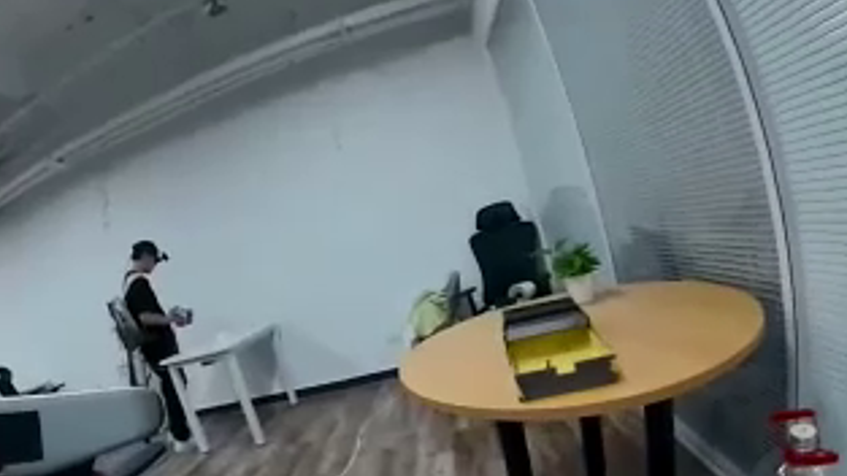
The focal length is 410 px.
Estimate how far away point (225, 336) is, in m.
3.177
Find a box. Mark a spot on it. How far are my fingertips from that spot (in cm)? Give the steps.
Where the fingertips would meet: at (345, 472), depth ~ 10.7 cm
Box: at (558, 355), depth ~ 88.1 cm
Ahead = object depth - fingertip depth = 88.1 - 10.7 = 77.4 cm
Right of the fingertips ~ 43.7 cm
Down from the fingertips ~ 11.9 cm
Total distance = sqrt(ahead**2 + right**2 + down**2) = sqrt(77.4**2 + 43.7**2 + 11.9**2) = 89.7 cm
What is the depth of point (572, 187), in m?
2.059
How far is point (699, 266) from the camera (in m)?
1.130
